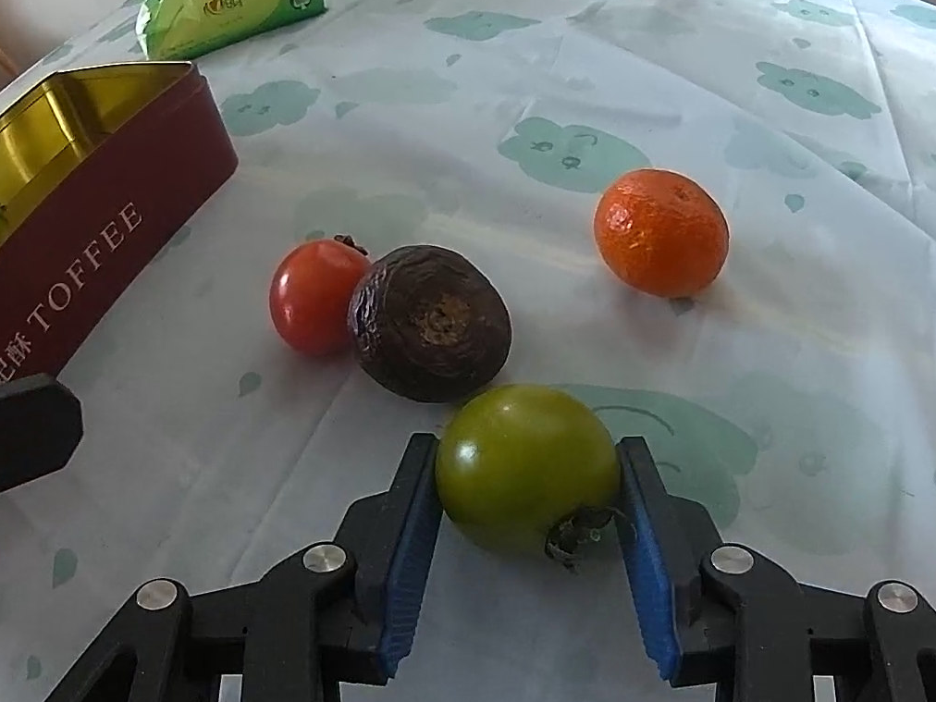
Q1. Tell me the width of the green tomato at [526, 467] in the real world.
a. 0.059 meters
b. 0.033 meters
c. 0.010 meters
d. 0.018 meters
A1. b

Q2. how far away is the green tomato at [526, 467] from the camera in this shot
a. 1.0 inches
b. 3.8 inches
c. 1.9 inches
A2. b

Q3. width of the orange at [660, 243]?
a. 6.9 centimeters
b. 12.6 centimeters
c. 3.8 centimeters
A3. c

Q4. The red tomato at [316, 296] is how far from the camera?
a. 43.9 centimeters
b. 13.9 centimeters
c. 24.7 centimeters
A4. b

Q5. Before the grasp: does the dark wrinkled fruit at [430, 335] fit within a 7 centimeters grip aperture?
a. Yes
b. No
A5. a

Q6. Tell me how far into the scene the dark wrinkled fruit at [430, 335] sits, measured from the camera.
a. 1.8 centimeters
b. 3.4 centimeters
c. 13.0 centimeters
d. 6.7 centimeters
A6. c

